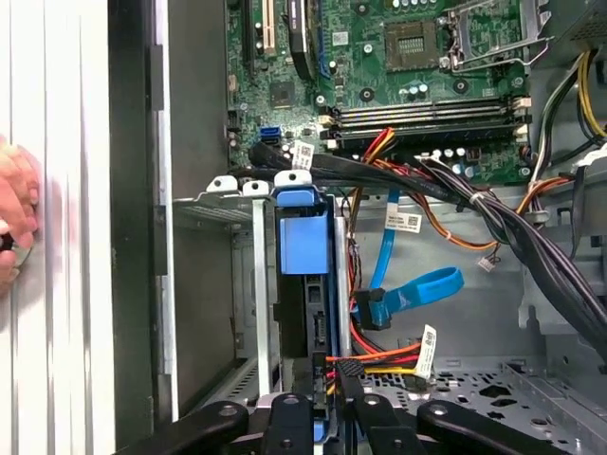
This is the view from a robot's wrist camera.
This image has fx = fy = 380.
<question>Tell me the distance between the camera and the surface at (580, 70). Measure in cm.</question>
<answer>It's roughly 27.4 centimetres from the lens.</answer>
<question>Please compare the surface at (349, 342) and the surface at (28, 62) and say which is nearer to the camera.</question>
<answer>The surface at (349, 342).</answer>
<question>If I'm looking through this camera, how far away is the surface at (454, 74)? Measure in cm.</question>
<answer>Its depth is about 30.1 centimetres.</answer>
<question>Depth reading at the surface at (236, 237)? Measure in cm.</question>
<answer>It's roughly 33.2 centimetres from the lens.</answer>
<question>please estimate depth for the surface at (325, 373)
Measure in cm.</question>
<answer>Roughly 16.6 centimetres from the viewpoint.</answer>
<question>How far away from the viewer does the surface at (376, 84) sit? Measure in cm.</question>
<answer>The depth is 31.1 centimetres.</answer>
